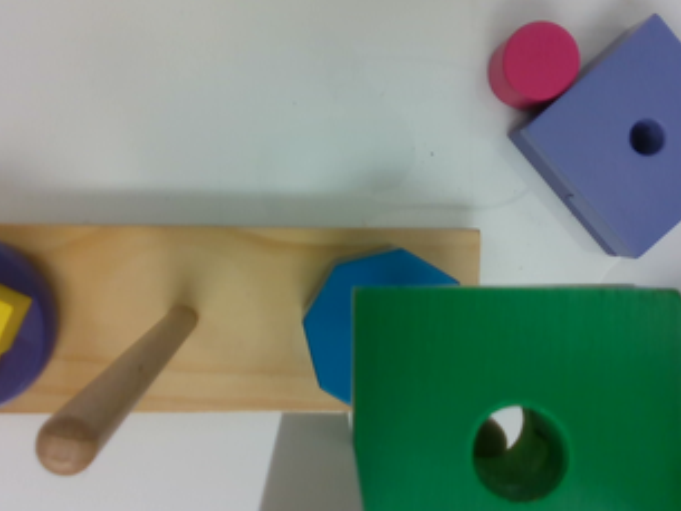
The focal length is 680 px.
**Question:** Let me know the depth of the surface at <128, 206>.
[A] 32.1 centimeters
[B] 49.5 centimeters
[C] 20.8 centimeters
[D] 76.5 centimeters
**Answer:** [A]

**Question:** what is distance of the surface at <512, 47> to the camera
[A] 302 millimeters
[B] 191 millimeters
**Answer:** [A]

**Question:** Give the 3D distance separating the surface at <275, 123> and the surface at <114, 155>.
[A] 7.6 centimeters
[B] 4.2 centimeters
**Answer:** [A]

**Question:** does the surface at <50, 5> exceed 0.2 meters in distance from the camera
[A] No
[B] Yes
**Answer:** [B]

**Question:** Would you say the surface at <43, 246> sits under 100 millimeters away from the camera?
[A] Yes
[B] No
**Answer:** [B]

